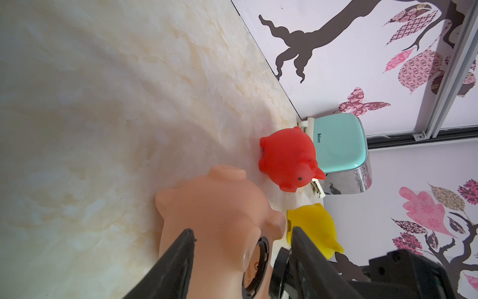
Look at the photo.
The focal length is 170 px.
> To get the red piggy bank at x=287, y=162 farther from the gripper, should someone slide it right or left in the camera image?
right
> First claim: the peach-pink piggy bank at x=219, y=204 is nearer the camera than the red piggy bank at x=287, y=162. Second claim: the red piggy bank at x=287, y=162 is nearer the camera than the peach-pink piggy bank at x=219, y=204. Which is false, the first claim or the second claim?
the second claim
